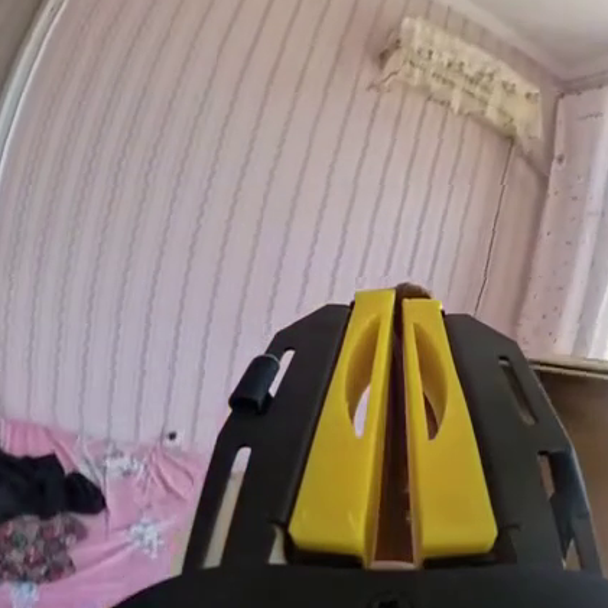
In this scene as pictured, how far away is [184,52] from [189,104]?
0.250m

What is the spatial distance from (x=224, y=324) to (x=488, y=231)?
1497 mm

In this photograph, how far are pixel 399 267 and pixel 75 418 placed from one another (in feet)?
5.541

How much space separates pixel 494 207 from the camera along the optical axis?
2086 millimetres

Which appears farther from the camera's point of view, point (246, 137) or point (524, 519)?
point (246, 137)

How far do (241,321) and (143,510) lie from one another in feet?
2.877

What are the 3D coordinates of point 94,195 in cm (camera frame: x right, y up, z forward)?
(-89.3, 43.3, 158.8)

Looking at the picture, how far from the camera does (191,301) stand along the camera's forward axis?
1756 millimetres

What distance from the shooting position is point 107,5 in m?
1.455

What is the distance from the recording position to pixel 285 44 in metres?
1.688

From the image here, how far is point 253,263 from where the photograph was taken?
1.801m

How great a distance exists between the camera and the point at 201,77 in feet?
5.337

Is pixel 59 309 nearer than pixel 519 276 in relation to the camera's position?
Yes

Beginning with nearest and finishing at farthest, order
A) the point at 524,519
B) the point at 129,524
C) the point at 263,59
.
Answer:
the point at 524,519 < the point at 129,524 < the point at 263,59

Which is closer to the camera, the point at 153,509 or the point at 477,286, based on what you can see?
the point at 153,509

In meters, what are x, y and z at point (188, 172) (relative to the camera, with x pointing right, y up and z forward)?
(-0.510, 0.547, 1.681)

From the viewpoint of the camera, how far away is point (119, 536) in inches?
45.87

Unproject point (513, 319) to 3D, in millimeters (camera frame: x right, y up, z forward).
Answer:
(1201, -99, 2130)

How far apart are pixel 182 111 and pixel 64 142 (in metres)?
0.526

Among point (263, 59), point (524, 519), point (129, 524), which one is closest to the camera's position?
point (524, 519)

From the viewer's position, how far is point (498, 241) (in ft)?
6.933

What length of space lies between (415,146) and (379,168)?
9.64 inches

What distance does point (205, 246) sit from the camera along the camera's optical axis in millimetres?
1741
